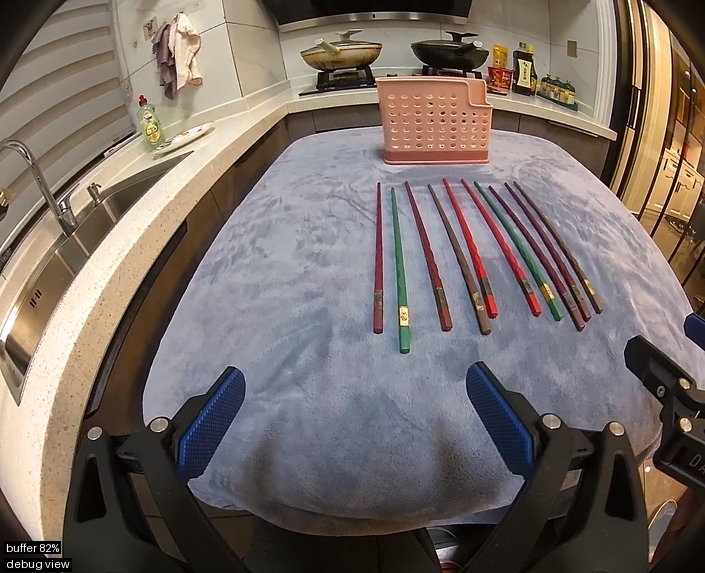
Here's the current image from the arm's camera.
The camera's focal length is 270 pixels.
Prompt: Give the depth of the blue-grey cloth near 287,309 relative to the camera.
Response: The depth is 235 millimeters.

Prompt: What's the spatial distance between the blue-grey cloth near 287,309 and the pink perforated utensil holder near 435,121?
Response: About 346 millimeters.

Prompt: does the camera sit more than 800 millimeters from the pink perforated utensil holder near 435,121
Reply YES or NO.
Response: NO

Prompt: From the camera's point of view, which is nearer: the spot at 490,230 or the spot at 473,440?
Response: Looks like the spot at 473,440.

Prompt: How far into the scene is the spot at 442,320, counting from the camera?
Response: Around 205 millimeters.

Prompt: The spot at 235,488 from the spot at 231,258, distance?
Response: Roughly 245 millimeters in a straight line.

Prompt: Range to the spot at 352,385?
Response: The camera is 182 millimeters from the spot at 352,385.

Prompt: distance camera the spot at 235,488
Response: 135 millimeters.

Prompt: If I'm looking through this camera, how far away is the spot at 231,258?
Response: About 297 millimeters from the camera.

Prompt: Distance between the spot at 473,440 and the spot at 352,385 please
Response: It's about 92 millimeters.

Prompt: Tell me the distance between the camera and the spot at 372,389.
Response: I'd estimate 178 millimeters.

